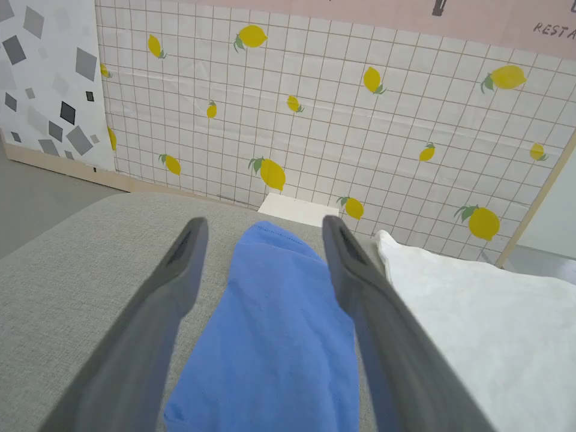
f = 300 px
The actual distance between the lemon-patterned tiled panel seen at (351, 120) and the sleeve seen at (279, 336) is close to 0.676 m.
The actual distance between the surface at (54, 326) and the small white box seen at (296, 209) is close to 0.705 m.
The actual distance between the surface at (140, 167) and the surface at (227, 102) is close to 0.409 m.
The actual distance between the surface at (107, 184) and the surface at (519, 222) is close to 1.310 m.
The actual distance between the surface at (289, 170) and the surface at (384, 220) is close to 0.312 m.
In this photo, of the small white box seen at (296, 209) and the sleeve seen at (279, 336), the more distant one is the small white box.
